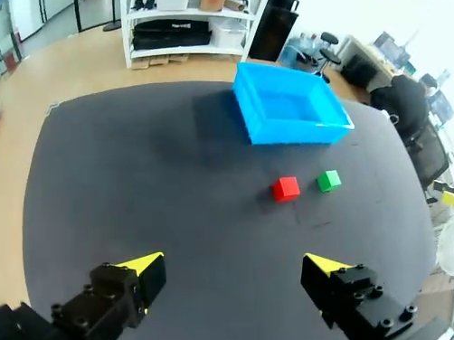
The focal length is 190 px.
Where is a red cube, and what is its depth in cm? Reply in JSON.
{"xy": [285, 189], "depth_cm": 28.2}
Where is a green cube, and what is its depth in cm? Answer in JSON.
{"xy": [329, 180], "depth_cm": 30.8}
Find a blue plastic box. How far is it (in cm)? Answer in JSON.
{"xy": [289, 106], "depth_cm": 39.8}
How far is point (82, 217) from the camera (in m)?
0.216
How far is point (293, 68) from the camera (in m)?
1.722
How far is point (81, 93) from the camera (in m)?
1.077
